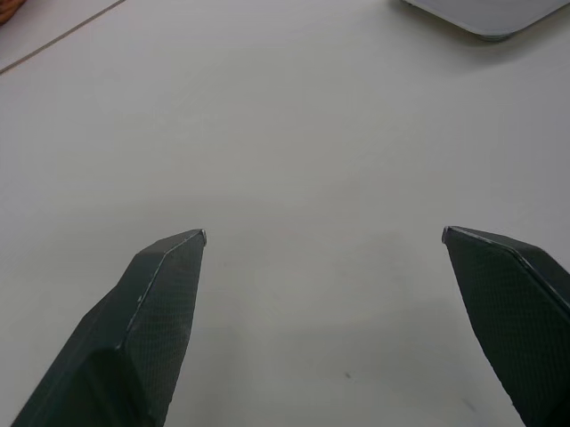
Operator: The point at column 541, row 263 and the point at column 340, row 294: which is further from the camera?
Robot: point at column 340, row 294
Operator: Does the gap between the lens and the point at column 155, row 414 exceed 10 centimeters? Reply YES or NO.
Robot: NO
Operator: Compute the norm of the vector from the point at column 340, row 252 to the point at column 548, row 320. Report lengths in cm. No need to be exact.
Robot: 7
